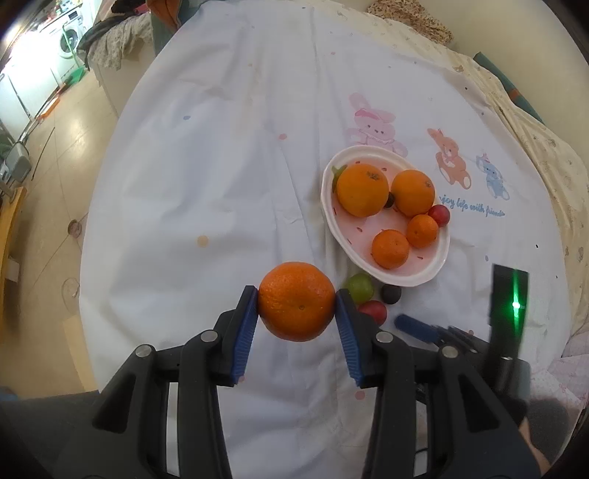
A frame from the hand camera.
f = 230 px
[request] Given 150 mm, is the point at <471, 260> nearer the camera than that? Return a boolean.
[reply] false
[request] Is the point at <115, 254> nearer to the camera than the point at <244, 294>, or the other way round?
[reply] the point at <244, 294>
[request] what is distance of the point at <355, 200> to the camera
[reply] 239 mm
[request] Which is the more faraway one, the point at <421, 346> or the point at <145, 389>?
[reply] the point at <421, 346>
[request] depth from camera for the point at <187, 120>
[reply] 241 mm
